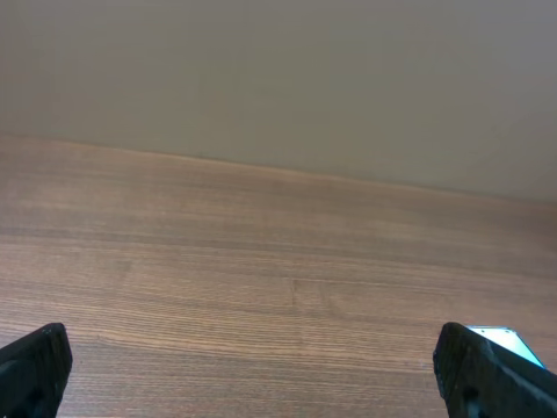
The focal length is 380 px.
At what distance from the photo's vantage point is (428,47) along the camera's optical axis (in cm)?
55.2

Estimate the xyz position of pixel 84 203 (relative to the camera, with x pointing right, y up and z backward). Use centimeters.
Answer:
(-23.5, 0.6, -43.9)

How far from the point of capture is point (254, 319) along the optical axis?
13.09 inches

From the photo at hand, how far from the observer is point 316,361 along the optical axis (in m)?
0.30

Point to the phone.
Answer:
[497,340]

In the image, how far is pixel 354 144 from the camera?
2.040 feet

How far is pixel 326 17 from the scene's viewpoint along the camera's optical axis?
0.52 metres

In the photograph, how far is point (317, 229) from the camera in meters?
0.48

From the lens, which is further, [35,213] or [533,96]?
[533,96]

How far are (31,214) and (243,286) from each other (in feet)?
0.83

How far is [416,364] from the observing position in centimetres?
32.3

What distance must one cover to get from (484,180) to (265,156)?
1.263 ft

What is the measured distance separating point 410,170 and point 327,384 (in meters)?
0.46

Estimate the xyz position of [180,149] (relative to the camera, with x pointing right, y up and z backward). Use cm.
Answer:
(-16.0, 9.7, -60.3)

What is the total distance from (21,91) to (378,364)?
602mm

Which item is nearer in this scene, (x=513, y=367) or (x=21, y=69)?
(x=513, y=367)

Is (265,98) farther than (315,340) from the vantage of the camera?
Yes

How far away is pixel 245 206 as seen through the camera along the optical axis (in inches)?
19.74
